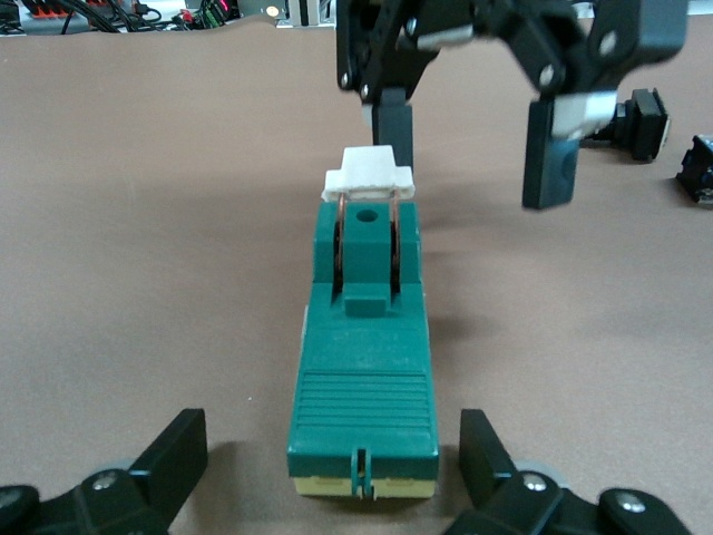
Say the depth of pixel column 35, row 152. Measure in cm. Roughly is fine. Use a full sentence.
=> Along the camera's viewing axis, pixel column 35, row 152 is 33 cm out.
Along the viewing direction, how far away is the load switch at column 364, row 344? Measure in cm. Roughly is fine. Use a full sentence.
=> From where the picture was taken, the load switch at column 364, row 344 is about 15 cm away.
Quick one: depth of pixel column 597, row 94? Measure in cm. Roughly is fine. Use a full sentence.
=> Pixel column 597, row 94 is at a depth of 14 cm.
